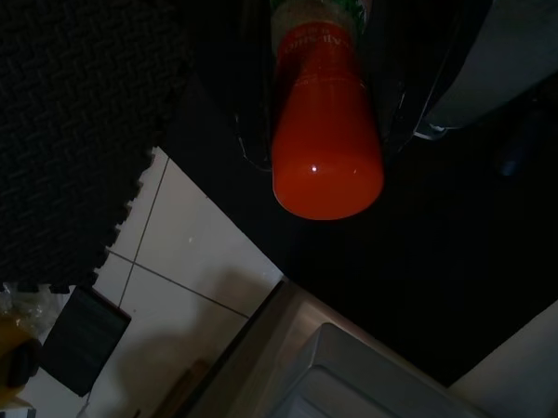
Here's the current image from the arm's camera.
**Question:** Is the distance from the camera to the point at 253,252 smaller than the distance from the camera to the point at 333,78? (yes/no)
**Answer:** No.

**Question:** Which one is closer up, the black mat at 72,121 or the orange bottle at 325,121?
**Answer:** The orange bottle.

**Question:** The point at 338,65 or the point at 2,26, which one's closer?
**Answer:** The point at 338,65.

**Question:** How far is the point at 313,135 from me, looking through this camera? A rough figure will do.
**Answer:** 7 cm.

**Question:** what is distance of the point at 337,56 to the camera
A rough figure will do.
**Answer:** 8 cm.

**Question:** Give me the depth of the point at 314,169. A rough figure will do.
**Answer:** 7 cm.

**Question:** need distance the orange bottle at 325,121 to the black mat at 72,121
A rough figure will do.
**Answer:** 63 cm.

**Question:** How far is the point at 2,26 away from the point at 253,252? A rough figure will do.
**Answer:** 49 cm.

